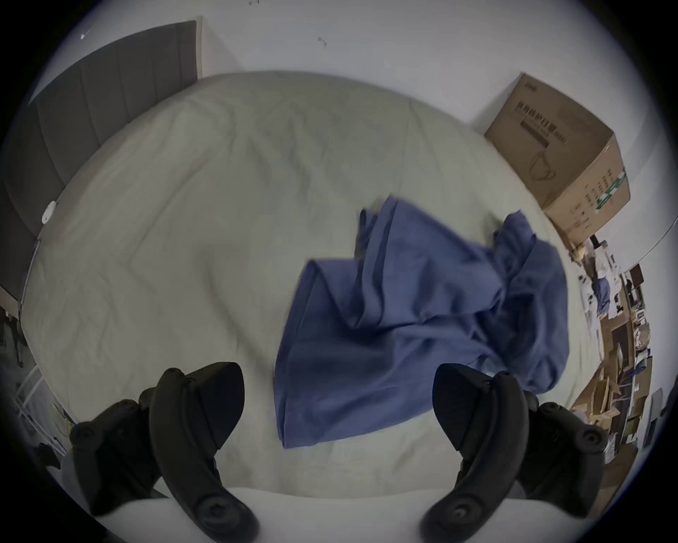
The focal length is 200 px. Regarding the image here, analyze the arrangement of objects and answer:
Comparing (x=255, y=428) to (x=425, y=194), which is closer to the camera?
(x=255, y=428)

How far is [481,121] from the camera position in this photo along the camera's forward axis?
2.261ft

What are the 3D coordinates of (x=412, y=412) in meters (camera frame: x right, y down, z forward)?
(0.062, 0.118, 0.136)

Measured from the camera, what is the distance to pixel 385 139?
300 millimetres

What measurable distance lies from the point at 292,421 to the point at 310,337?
0.207 ft

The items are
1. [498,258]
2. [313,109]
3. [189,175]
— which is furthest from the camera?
[313,109]

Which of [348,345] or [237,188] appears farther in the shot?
[237,188]

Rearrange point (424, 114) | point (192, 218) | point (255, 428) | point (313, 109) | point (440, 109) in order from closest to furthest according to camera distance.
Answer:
point (255, 428) < point (192, 218) < point (313, 109) < point (424, 114) < point (440, 109)

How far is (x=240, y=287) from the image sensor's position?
14.0cm

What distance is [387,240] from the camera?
180 mm

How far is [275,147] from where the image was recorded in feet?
0.74

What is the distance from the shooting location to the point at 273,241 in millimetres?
164

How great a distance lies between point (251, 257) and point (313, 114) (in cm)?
31.9

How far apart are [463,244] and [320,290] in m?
0.17

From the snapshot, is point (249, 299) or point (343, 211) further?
point (343, 211)

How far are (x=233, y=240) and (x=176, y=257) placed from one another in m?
0.06

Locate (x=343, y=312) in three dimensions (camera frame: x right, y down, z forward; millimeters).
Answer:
(3, 30, 149)

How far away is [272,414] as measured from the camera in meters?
0.11

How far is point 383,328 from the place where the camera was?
147 millimetres

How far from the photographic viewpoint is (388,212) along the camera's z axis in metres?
0.19

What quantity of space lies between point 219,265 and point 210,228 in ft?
0.14

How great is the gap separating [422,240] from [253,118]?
0.34 meters

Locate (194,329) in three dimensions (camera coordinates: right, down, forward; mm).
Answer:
(-105, 41, 118)
